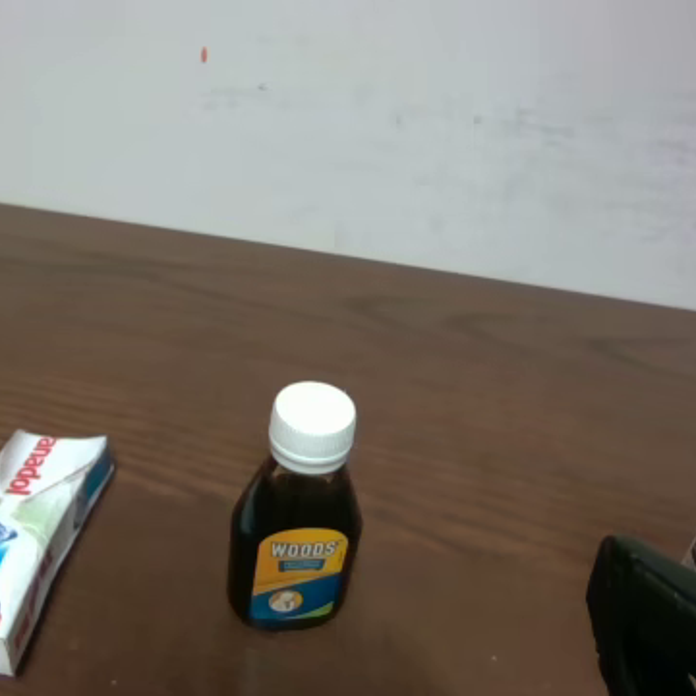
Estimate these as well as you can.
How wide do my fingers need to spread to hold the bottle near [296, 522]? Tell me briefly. Around 4.6 centimeters across.
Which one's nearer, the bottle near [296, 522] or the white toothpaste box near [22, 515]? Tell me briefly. The nearer one is the bottle.
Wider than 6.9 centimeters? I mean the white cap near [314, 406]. no
